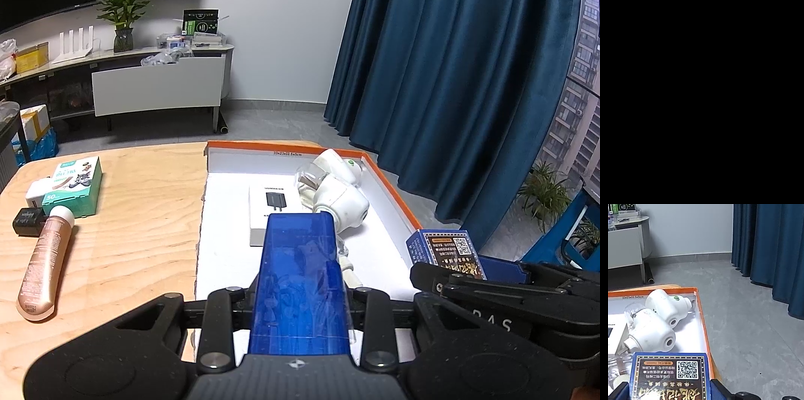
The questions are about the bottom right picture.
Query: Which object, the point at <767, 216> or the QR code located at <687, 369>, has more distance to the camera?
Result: the point at <767, 216>
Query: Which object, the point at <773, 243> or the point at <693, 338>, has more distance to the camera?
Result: the point at <773, 243>
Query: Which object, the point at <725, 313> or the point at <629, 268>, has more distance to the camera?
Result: the point at <629, 268>
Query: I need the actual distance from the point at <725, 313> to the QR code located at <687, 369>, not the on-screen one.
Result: approximately 3 feet
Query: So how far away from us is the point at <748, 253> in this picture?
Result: approximately 5 feet
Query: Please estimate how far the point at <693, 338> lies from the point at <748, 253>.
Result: approximately 4 feet
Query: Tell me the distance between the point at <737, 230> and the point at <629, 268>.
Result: approximately 3 feet
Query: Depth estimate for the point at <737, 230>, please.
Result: approximately 5 feet
